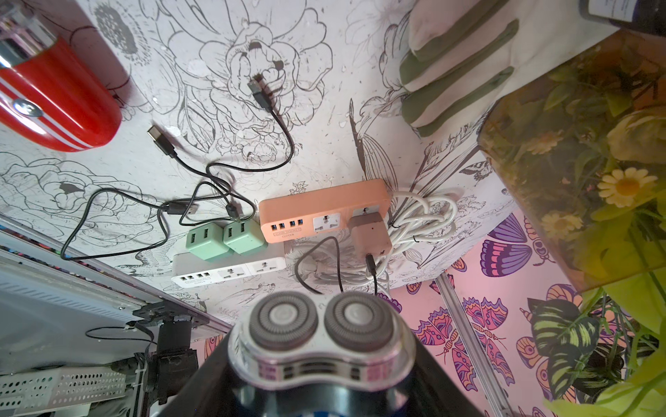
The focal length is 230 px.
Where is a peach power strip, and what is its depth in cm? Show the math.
Position in the image: (304, 214)
Endpoints: (261, 223), (390, 198)
Apparent size = sqrt((390 - 261)**2 + (223 - 198)**2) = 131 px
True size ~ 15.4 cm
Distance = focal length * true size / apparent size = 230 * 15.4 / 131 = 27.0 cm
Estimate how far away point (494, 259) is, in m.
0.598
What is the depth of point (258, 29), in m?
0.147
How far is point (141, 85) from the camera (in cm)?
15.7
